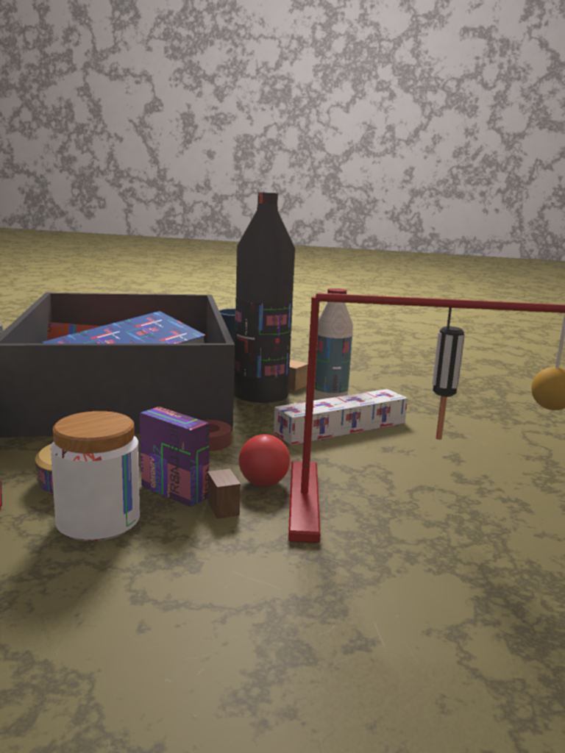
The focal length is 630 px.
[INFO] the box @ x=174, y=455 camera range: 25.1 inches.
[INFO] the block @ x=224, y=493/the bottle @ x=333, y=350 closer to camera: The block.
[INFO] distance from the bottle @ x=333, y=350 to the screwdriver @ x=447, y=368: 14.2 inches.
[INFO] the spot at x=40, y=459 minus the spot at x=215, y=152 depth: -123.0 inches.
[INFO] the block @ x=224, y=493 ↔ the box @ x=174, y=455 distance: 2.6 inches.
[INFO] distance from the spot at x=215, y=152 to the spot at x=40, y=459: 135.5 inches.
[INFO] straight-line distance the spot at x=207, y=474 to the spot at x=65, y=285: 59.3 inches.
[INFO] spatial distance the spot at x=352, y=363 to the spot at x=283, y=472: 22.3 inches.
